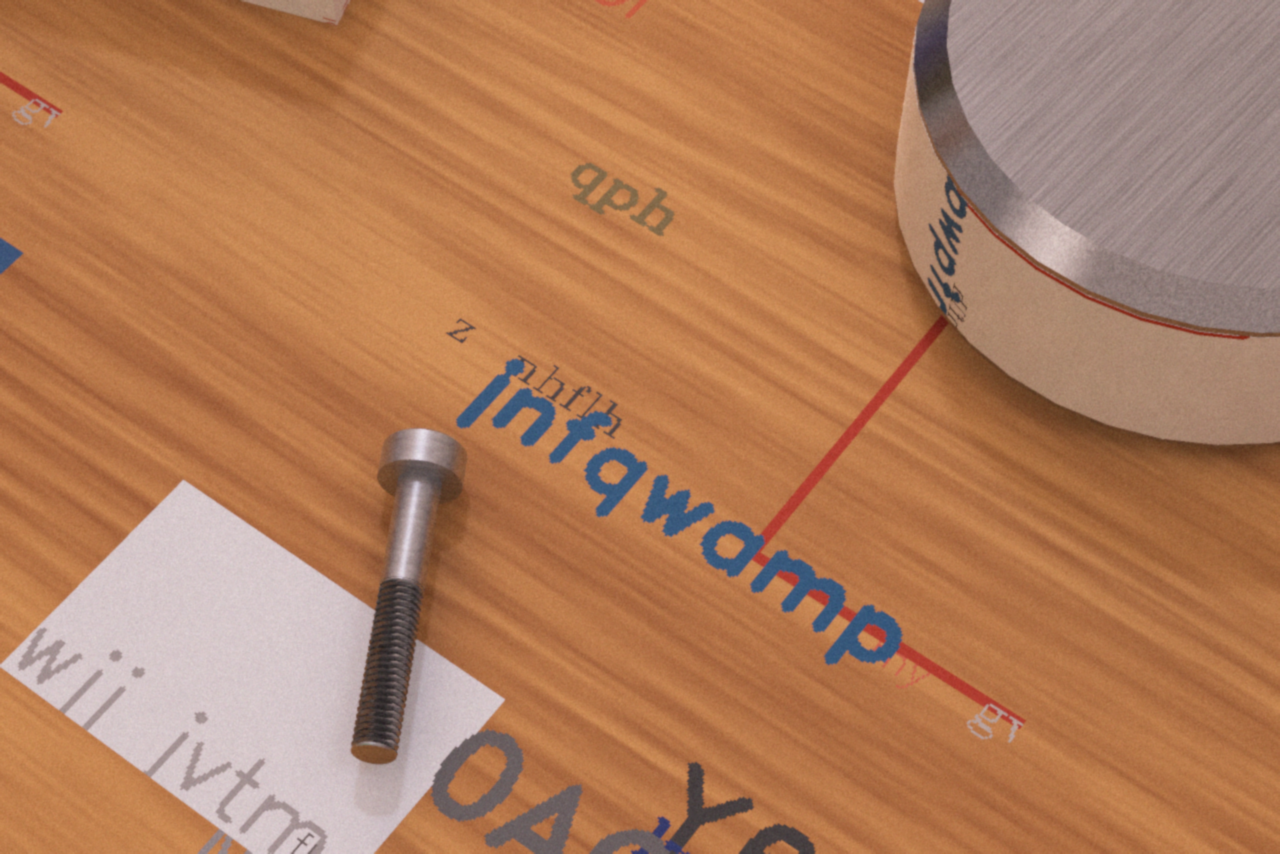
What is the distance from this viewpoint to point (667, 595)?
0.32 meters

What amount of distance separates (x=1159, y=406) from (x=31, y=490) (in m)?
0.15

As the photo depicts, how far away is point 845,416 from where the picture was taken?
33.8cm

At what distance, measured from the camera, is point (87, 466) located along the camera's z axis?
0.33 meters

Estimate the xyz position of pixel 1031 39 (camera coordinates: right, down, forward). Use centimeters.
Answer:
(5.2, -5.2, 32.9)

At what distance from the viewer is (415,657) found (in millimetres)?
317

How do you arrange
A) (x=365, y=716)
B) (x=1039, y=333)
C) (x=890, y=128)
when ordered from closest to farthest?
1. (x=365, y=716)
2. (x=1039, y=333)
3. (x=890, y=128)

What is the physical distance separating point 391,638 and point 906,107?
0.10 m

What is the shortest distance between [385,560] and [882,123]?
0.346 ft

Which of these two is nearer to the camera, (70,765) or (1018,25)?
(70,765)

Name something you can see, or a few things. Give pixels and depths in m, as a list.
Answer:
- bolt (418,494): 0.321 m

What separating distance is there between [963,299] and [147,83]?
0.418 feet

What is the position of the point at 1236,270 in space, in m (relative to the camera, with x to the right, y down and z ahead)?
(0.075, -0.020, 0.309)

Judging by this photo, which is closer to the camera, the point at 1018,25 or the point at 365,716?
the point at 365,716

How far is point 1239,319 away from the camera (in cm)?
30.8

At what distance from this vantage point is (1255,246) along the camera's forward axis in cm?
31.1

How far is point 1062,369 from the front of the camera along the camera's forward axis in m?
0.33

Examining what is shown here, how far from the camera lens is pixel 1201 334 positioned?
310 millimetres
